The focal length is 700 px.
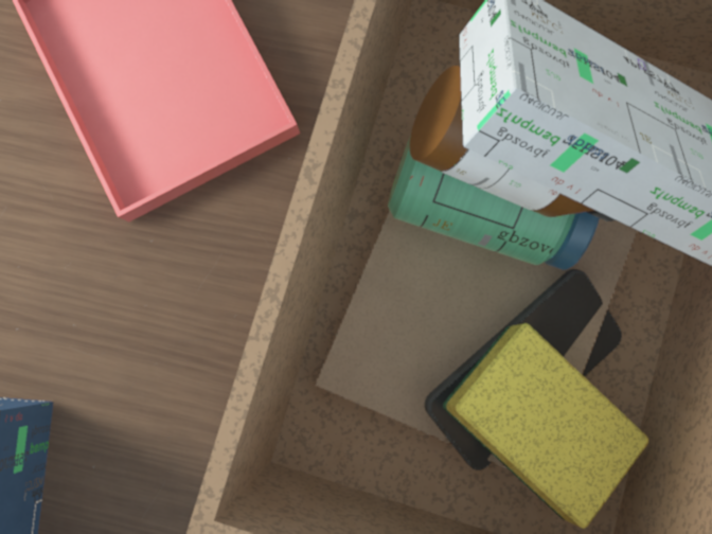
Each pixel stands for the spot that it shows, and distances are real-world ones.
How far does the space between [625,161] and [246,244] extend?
28.6 centimetres

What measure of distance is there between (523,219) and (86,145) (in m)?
0.312

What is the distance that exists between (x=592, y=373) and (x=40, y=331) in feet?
1.303

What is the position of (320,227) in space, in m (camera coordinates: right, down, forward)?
(-0.020, -0.022, 0.391)

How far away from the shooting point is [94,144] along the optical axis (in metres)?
0.522

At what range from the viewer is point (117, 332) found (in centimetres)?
50.8

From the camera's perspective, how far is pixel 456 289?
1.570 feet

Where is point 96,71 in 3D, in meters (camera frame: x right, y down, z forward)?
(-0.195, -0.147, 0.528)

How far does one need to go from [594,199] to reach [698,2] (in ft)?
0.635

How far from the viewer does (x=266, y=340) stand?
33.3cm

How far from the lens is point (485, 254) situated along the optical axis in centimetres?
48.0

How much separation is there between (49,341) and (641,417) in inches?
16.74

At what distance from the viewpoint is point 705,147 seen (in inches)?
13.55

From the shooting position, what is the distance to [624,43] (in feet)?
1.658

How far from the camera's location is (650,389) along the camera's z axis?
0.486 meters

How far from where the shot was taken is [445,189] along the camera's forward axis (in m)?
0.415

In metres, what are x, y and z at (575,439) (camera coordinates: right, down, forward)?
(0.133, 0.104, 0.422)
